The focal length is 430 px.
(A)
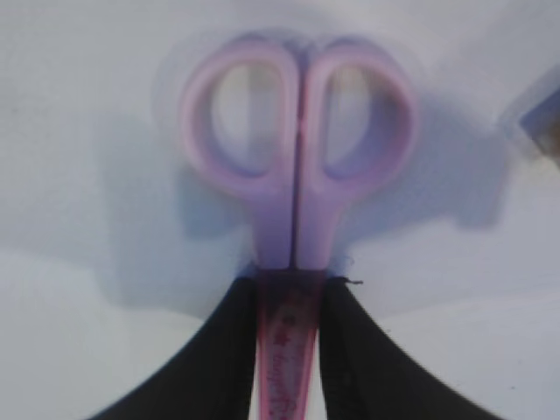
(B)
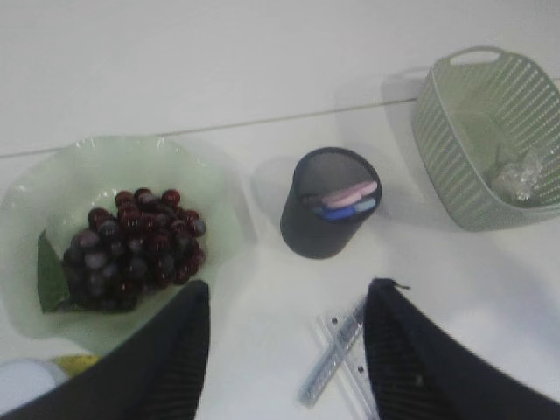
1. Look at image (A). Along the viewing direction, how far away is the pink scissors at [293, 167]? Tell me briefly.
The pink scissors at [293, 167] sits about 4.0 inches away.
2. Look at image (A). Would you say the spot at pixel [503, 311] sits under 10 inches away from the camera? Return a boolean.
true
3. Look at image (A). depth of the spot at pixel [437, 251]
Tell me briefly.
Roughly 4.7 inches.
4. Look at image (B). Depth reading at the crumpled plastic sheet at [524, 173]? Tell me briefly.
Maybe 19.9 inches.
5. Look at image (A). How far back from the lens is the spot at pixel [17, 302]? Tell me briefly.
The depth is 4.9 inches.
